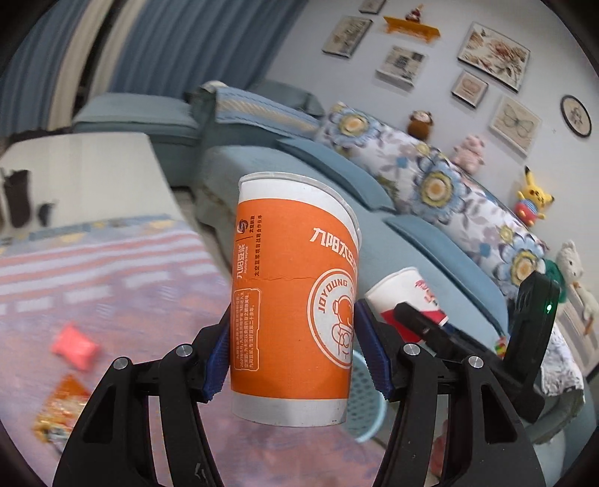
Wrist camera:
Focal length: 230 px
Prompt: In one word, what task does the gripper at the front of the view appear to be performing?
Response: Grasping

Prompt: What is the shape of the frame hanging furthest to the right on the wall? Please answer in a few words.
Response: Oval or round

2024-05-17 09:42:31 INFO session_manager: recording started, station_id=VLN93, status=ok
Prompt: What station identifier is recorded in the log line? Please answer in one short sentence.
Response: The station identifier is VLN93.

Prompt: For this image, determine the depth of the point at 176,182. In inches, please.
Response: 44.8

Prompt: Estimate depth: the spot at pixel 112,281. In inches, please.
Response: 9.7

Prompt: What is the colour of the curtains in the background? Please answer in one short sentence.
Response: The curtains are mainly blue-grey.

